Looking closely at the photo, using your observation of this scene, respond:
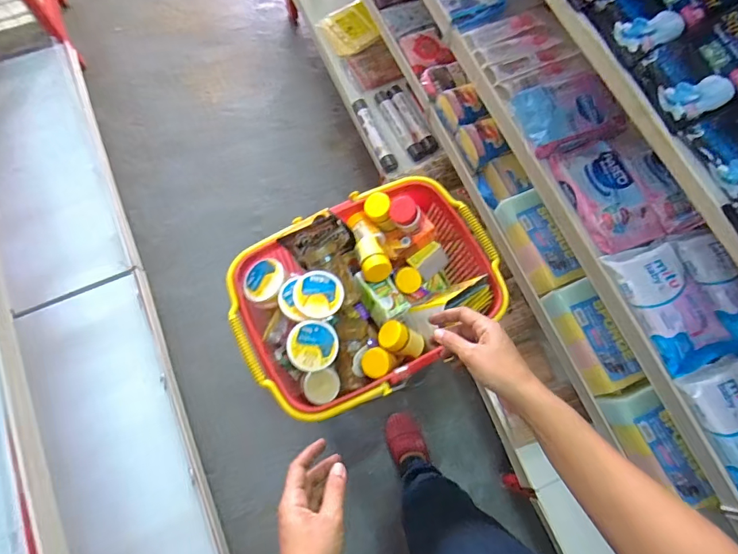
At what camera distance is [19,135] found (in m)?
1.355

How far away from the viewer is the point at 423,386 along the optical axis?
133.0cm

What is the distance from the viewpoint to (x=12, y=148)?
1.340 meters

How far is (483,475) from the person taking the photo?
49.53 inches

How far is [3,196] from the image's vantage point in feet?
4.267

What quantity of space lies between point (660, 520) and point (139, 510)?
1.133 metres

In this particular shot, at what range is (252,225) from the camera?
4.808ft

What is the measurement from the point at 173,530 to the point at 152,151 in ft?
4.202

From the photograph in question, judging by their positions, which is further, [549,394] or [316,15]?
[316,15]

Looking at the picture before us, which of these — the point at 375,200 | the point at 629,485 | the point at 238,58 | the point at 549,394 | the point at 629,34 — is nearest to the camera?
the point at 629,485

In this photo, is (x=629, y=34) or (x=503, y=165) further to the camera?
(x=503, y=165)

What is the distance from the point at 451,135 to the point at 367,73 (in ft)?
1.896

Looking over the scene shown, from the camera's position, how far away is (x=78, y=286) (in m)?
1.197

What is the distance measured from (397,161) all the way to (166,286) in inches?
32.88

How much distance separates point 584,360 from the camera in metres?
0.820

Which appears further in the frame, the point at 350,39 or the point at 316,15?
the point at 316,15

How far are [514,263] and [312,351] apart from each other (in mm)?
527

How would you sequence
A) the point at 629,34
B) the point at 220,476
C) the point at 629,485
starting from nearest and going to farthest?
1. the point at 629,485
2. the point at 629,34
3. the point at 220,476

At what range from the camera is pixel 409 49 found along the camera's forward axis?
1.088m

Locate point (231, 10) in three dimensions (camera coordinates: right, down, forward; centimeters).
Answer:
(-59.3, -115.3, 180.5)

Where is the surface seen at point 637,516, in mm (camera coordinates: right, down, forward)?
(224, 200, 360)

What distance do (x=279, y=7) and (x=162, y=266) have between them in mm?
1285

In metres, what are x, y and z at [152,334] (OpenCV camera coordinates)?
(-0.602, 0.159, 1.176)
